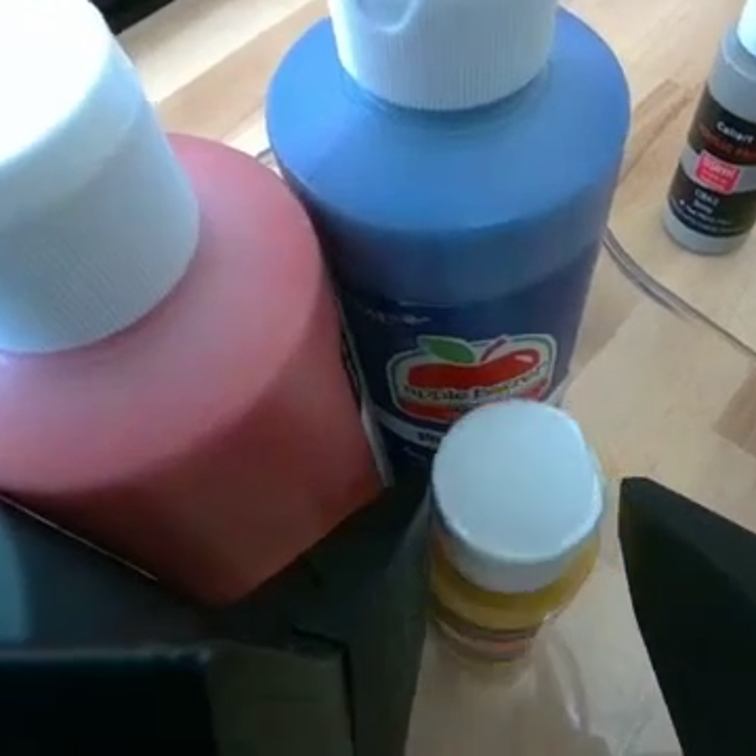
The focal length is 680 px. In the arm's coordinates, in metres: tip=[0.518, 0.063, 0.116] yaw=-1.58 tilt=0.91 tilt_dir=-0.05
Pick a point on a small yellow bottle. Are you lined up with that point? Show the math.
Small yellow bottle: pixel (502, 589)
Going straight down, the gripper lands at: (528, 503)
Gap right in the picture ≈ -0.004 m
Gap up in the picture ≈ -0.013 m
Picture right, in the arm's axes = (cos(yaw), sin(yaw)) = (cos(-1.58), sin(-1.58)) = (-0.009, -1.000)
Picture up, in the arm's axes = (-sin(yaw), cos(yaw)) = (1.000, -0.009)
Move = gap right × picture right + gap up × picture up = -0.004 × (-0.009, -1.000) + (-0.013) × (1.000, -0.009) = (-0.013, 0.004) m
New position = tip + move = (0.518, 0.063) + (-0.013, 0.004) = (0.505, 0.067) m
Length of the move = √((-0.013)² + 0.004²) = 0.014 m
Lined up (within 0.02 m)? 0.014 < 0.02, so yes
